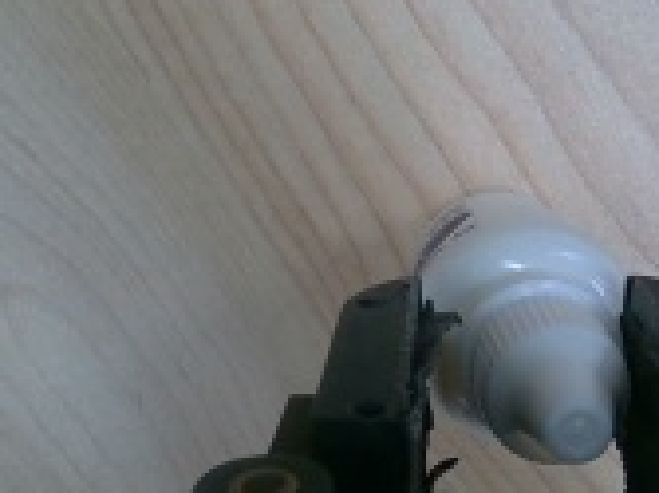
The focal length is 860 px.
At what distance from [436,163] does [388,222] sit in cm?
1.4

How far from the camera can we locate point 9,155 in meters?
0.163

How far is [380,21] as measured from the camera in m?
0.152

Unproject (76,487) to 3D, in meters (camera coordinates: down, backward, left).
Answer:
(0.047, -0.172, 0.048)

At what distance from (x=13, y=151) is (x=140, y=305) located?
0.113 ft

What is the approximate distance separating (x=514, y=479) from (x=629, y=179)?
0.203 ft

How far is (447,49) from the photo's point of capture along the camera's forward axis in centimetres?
15.2

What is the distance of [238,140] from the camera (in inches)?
6.22

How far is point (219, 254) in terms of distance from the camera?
0.530ft

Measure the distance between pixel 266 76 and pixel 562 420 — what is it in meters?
0.091

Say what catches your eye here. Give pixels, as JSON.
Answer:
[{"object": "bottle", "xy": [518, 349]}]

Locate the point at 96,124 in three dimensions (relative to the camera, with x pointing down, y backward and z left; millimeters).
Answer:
(-21, -160, 40)

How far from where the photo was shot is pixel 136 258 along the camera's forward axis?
163 mm

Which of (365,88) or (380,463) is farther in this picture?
(365,88)

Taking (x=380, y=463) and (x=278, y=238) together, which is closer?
(x=380, y=463)

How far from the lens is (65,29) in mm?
158

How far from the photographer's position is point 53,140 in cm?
16.1
